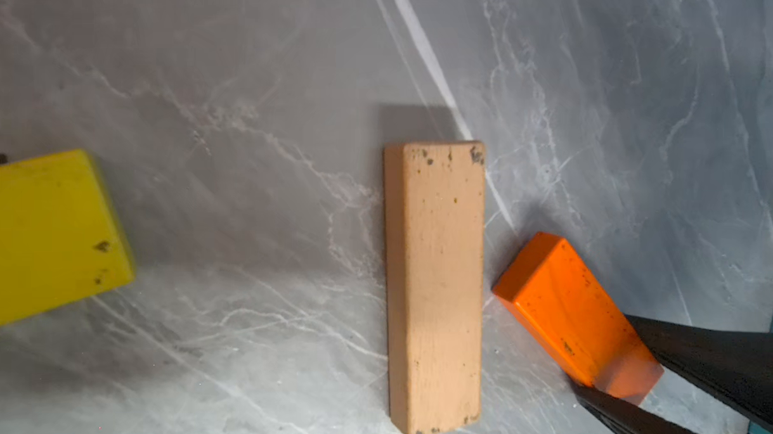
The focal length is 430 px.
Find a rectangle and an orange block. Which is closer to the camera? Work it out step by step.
Rectangle: pixel (434, 173), depth ~ 12.6 cm
Orange block: pixel (548, 287), depth ~ 15.6 cm
Depths: 12.6 < 15.6
Closer: rectangle
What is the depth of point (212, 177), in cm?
11.6
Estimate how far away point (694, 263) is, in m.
0.21
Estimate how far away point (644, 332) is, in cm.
18.0
